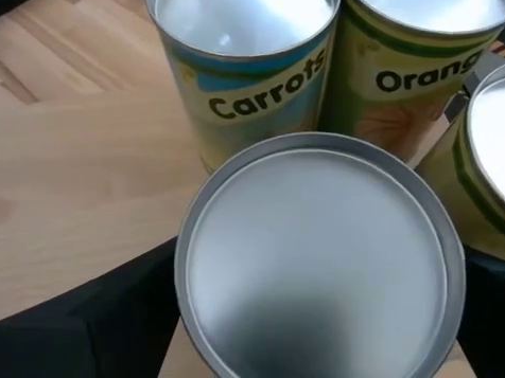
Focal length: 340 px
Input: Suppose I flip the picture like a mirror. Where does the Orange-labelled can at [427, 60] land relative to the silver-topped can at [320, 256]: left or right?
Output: Left.
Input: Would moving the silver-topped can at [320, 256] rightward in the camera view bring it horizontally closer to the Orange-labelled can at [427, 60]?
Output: Yes.
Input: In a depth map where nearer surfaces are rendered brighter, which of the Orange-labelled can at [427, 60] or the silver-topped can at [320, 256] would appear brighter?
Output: The silver-topped can.
